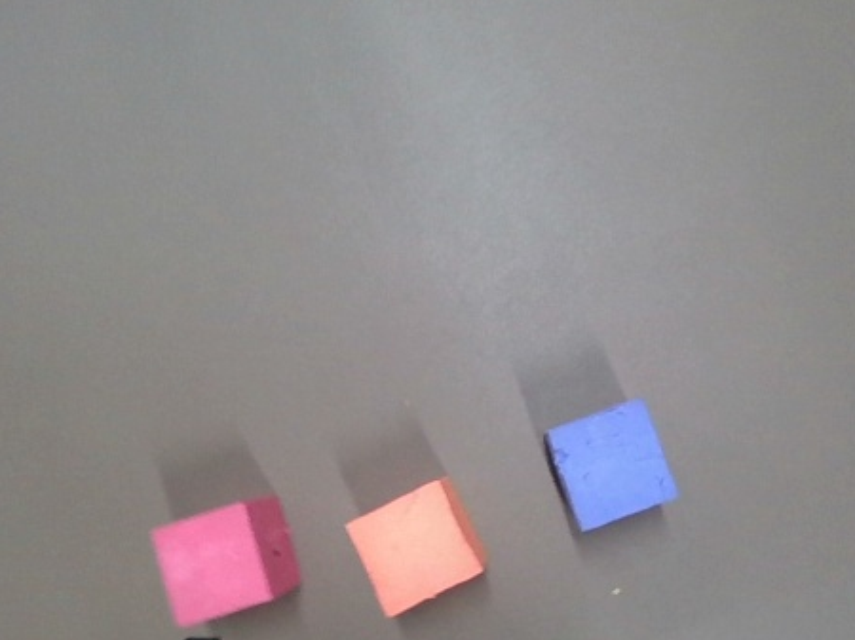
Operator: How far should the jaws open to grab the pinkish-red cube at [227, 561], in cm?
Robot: To fit around the pinkish-red cube at [227, 561], the fingers should spread 8 cm.
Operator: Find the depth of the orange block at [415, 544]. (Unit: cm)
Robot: Along the camera's viewing axis, the orange block at [415, 544] is 43 cm out.
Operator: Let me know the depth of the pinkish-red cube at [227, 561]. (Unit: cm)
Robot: The pinkish-red cube at [227, 561] has a depth from the camera of 43 cm.
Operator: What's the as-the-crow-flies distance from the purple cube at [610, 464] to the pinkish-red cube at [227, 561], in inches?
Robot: Between the purple cube at [610, 464] and the pinkish-red cube at [227, 561], the distance is 9 in.
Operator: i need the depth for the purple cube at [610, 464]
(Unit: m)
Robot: The depth of the purple cube at [610, 464] is 0.43 m.
